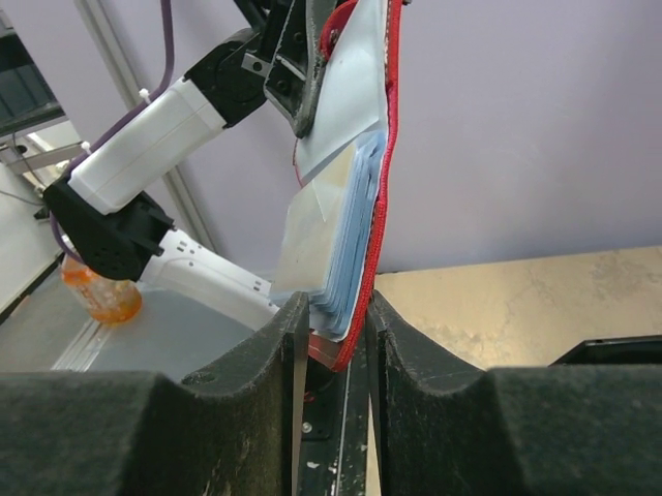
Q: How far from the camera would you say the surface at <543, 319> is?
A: 64 centimetres or so.
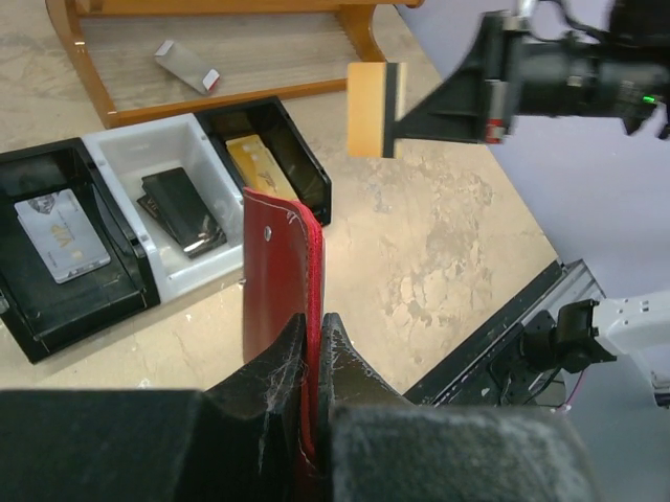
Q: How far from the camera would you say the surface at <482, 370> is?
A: 63 centimetres or so.
